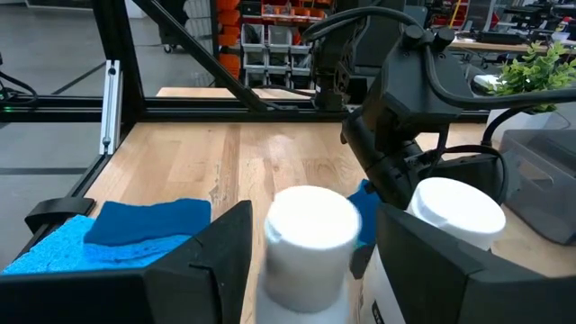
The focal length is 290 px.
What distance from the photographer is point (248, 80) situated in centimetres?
213.8

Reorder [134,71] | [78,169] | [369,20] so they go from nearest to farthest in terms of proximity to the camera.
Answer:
[369,20] < [134,71] < [78,169]

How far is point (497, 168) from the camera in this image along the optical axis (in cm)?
20.9

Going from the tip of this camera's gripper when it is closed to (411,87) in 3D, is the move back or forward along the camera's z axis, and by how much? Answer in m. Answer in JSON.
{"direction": "forward", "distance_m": 0.088}

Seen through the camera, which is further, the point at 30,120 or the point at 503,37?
the point at 503,37

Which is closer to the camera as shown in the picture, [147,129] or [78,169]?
[147,129]

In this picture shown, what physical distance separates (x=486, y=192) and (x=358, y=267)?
0.353 feet

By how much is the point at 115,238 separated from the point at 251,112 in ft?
1.134

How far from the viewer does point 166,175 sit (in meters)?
0.391

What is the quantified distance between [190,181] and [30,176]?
1.864m

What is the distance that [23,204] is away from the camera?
1472mm

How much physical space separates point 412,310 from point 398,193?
0.567 ft

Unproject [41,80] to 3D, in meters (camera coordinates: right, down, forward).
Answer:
(-2.268, -0.761, 2.640)

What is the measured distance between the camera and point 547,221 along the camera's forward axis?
12.92 inches

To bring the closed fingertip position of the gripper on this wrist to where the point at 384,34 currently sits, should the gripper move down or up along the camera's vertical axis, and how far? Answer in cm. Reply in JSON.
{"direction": "up", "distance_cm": 14.3}

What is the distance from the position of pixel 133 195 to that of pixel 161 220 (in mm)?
104

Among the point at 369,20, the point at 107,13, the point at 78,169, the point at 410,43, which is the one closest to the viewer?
the point at 410,43

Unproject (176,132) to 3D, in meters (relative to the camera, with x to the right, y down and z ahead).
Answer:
(-0.191, -0.052, 0.494)

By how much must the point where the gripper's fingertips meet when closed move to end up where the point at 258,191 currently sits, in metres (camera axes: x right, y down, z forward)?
(-0.050, 0.017, 0.268)

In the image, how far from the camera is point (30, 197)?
1.518 m

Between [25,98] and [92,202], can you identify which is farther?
[25,98]

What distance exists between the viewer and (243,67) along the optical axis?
2.086 m

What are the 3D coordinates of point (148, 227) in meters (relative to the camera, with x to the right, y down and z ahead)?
(-0.129, 0.058, 0.265)

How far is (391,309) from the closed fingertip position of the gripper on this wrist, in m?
0.056

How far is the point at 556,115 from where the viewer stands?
477 millimetres

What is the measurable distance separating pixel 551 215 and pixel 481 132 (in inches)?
11.24

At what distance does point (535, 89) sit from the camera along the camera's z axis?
1.518 ft
